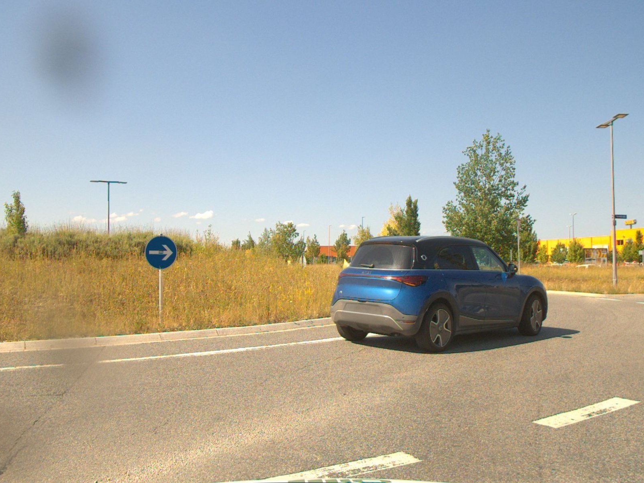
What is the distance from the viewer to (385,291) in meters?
8.94

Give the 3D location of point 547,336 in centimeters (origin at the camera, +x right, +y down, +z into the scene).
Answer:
(375, 150, 1091)

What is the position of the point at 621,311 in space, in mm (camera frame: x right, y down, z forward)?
(7188, 1605, 15818)

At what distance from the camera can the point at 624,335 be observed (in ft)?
36.3

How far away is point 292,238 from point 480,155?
97.4 feet

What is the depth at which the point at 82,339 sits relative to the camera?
9723 mm

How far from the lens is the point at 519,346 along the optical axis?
32.0ft

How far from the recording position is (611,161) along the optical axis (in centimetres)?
2782

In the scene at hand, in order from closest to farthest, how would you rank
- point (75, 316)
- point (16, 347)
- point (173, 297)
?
point (16, 347) → point (75, 316) → point (173, 297)

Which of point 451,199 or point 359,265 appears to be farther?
point 451,199

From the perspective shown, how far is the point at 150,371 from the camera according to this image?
782cm

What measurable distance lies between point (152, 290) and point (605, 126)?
75.1 ft

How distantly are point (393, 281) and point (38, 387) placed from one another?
4.64m

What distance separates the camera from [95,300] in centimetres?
1311

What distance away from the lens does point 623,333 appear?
37.2ft

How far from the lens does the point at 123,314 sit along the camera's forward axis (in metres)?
11.5

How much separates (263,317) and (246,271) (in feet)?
13.7

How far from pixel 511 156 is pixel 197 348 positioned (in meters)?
44.8

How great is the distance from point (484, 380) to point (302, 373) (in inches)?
81.8

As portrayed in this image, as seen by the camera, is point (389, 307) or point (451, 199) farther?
point (451, 199)

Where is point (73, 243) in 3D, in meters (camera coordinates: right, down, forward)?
(-6.55, 0.06, 16.98)

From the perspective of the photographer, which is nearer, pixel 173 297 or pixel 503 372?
pixel 503 372

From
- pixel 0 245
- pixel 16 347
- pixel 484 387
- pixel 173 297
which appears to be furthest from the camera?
pixel 0 245
